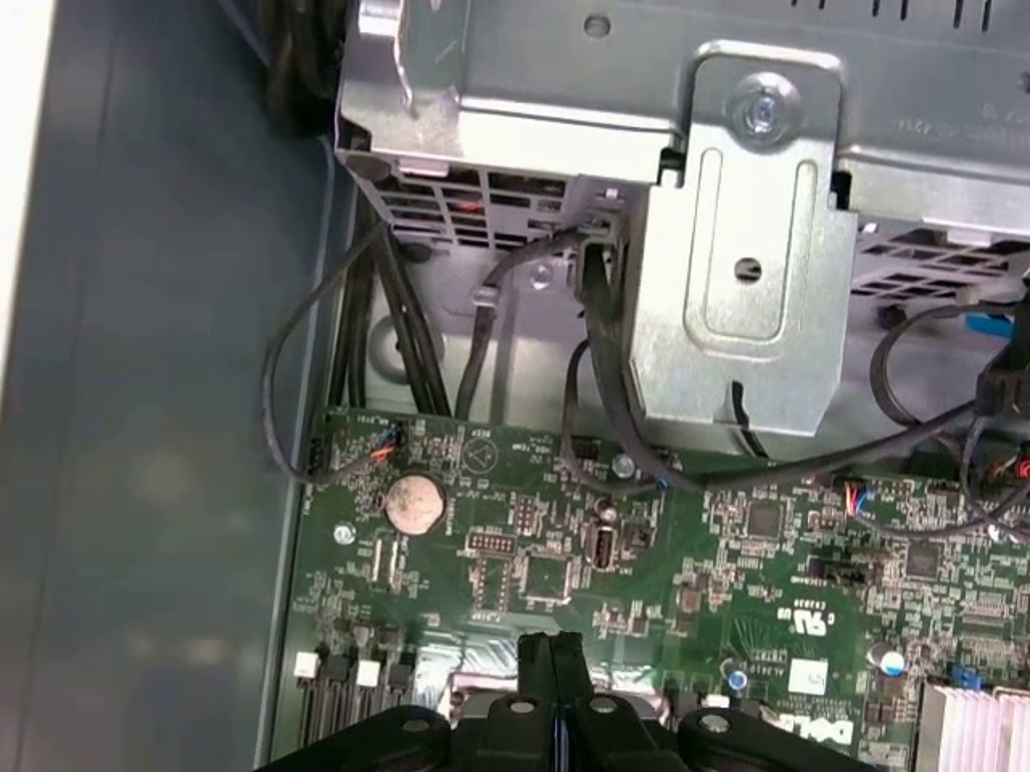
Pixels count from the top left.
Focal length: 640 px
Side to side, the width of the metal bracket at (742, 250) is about 49 mm.
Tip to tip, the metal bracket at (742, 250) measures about 85 mm.
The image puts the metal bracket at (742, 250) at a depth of 143 mm.
